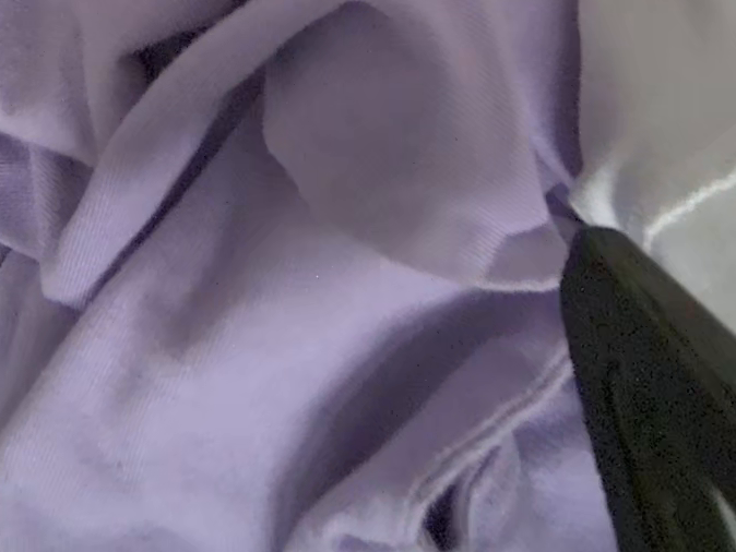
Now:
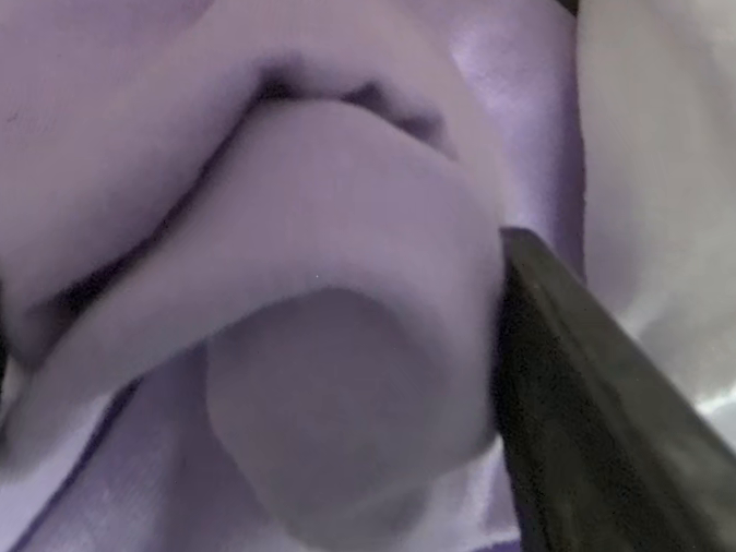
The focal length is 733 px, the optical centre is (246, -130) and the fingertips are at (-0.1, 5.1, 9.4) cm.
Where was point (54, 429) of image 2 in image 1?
[144, 152]
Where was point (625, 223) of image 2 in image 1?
[610, 91]
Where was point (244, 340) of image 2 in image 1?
[291, 70]
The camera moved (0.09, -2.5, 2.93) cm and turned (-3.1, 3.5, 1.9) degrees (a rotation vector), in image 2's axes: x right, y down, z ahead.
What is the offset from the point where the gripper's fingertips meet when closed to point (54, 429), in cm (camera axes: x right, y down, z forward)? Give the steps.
In image 1: (144, 152)
Lens distortion: small
Without the rotation = (144, 152) rotated by (3.1, -3.5, -1.9) degrees = (109, 114)
Disparity in y = 114 − 429 = -315 px
Pixels from centre = 114 − (-130) = 244 px
Depth = (focal length × move down − pixels from centre × move ahead) ÷ disparity = (733 × (-2.5) − 244 × 2.93) ÷ (-315) = (-1832.5 − 714.92) ÷ (-315) = -2547.42 ÷ (-315) = 8.1 cm
Right of the camera ≈ -2.1 cm
Down from the camera ≈ 5.8 cm
From the fingertips = (right, down, depth) − fingertips = (-2.1, 5.8, 8.1) − (-0.1, 5.1, 9.4) = (-2.0, 0.7, -1.3) cm
Would closing now pinch that exact spot? maybe
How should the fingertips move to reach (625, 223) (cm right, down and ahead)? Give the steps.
In image 1: (610, 91)
Lens distortion: small
Without the rotation = (610, 91) rotated by (3.1, -3.5, -1.9) degrees = (557, 32)
Disparity in y = 32 − 223 = -191 px
Pixels from centre = 32 − (-130) = 162 px
Depth = (focal length × move down − pixels from centre × move ahead) ÷ disparity = (733 × (-2.5) − 162 × 2.93) ÷ (-191) = (-1832.5 − 474.66) ÷ (-191) = -2307.16 ÷ (-191) = 12.1 cm
Right of the camera ≈ 6.3 cm
Down from the camera ≈ 5.4 cm
From the fingertips = (right, down, depth) − fingertips = (6.3, 5.4, 12.1) − (-0.1, 5.1, 9.4) = (6.4, 0.3, 2.7) cm
Would closing now pinch that exact spot? no
